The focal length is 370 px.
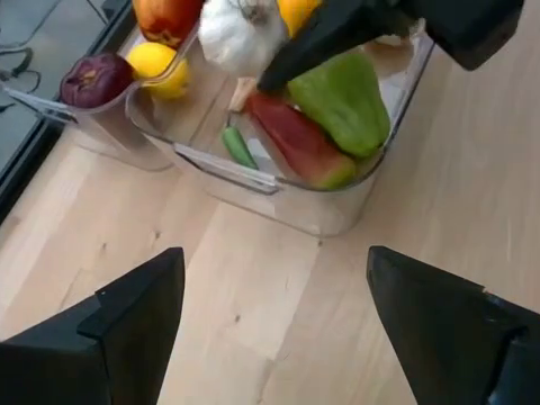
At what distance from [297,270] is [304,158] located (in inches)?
3.39

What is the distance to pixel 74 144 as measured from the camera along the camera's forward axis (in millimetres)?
373

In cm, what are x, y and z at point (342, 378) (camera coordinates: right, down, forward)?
(4.8, 11.8, 24.7)

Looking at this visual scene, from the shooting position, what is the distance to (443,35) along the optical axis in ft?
0.49

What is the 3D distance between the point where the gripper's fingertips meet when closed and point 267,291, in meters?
0.17

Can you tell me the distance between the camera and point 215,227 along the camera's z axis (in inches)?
12.10

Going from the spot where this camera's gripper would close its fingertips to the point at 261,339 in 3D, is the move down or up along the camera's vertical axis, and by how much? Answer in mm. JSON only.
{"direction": "down", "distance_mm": 80}

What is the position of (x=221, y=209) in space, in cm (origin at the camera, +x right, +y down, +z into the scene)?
(-4.3, 0.6, 31.3)

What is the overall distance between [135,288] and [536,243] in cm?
28.2

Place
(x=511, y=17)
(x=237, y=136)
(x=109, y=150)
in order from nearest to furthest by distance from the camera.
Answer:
1. (x=511, y=17)
2. (x=237, y=136)
3. (x=109, y=150)

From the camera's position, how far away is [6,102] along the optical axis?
170.4 cm

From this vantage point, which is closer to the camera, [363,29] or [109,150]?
[363,29]

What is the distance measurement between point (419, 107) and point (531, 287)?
0.16 meters

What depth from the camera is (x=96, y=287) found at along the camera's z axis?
0.993 feet

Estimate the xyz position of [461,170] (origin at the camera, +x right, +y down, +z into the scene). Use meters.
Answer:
(0.148, -0.025, 0.293)

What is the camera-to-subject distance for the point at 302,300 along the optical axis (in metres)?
0.27

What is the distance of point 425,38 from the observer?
1.144ft

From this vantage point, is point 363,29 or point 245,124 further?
point 245,124

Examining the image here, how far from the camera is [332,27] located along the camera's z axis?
0.18 metres

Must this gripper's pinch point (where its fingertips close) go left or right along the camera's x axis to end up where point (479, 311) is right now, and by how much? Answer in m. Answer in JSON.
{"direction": "right", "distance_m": 0.036}

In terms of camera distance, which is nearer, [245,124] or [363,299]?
[363,299]

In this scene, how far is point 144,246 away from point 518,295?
0.28m

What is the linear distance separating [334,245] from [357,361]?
0.271 ft

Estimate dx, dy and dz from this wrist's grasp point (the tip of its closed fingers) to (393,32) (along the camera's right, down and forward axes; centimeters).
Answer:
(5.9, -10.5, 7.6)

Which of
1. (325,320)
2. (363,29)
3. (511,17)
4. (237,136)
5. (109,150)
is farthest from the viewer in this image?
(109,150)

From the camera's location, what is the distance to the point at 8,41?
1.91 meters

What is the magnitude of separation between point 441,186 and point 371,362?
0.14 m
